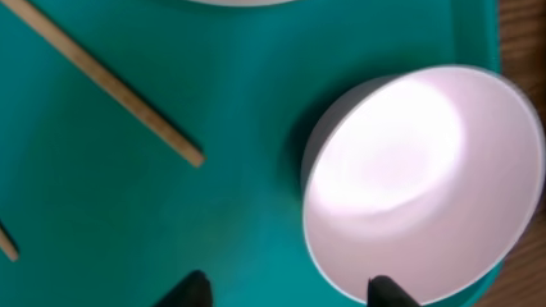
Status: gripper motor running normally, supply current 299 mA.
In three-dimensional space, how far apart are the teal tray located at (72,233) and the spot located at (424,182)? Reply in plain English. Straight-line distance, the teal tray located at (72,233) to the spot located at (424,182): 188mm.
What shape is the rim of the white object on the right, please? Round
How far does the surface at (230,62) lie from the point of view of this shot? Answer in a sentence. The surface at (230,62) sits 197mm from the camera.
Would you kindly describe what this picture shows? A white cup or bowl and thin wooden sticks lie on a teal tray on a brown wooden surface, with the edge of another white object at the top and dark gripper tips at the bottom.
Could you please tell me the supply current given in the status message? 299 mA
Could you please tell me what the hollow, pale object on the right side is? A white cup or bowl
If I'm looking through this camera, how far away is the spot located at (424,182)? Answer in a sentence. Looking through the camera, the spot located at (424,182) is about 231mm away.
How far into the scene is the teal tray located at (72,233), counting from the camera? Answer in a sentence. The photo places the teal tray located at (72,233) at a depth of 213mm.
